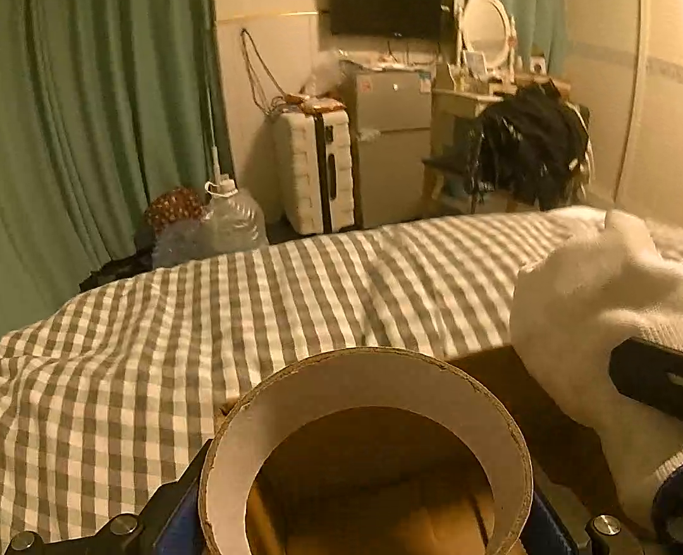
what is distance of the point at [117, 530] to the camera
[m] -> 0.061 meters
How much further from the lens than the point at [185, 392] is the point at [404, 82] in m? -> 1.400 meters
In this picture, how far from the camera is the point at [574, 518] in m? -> 0.060 meters
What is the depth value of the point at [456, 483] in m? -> 0.203 meters
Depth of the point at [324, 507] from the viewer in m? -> 0.199 meters
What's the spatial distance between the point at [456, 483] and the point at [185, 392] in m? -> 0.180 meters
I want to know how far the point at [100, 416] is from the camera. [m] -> 0.201 meters
